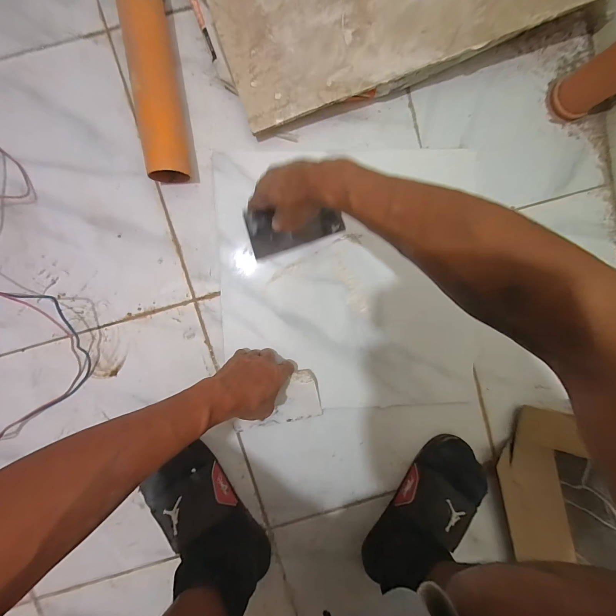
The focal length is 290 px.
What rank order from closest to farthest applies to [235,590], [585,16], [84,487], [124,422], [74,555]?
[84,487]
[124,422]
[235,590]
[585,16]
[74,555]

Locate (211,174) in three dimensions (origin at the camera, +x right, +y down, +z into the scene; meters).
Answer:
(-0.143, -0.198, 0.434)

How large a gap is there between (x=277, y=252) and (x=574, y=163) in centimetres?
49.1

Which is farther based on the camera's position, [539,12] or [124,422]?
[539,12]

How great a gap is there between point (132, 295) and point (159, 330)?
0.221 feet

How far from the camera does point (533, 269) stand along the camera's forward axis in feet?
0.571

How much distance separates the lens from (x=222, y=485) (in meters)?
0.456

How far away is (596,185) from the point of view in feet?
1.529

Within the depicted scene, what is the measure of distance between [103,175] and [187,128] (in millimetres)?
144

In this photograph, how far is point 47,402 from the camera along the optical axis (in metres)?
0.456

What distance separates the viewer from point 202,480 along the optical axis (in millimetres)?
435

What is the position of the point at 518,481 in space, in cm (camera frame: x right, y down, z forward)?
(33.5, 27.7, 46.5)

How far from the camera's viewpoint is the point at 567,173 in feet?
1.530

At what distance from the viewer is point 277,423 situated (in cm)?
47.4

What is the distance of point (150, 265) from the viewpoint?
0.447 meters

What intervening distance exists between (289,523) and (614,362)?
0.521 metres

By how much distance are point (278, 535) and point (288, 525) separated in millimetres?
26

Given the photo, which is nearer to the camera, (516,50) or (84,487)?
(84,487)

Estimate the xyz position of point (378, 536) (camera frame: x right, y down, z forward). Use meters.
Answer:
(0.115, 0.373, 0.478)

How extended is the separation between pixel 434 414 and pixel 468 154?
49.5 cm

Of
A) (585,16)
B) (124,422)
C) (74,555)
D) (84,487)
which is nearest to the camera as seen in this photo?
(84,487)

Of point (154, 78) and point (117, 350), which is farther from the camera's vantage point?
point (117, 350)

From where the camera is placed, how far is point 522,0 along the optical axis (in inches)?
14.64
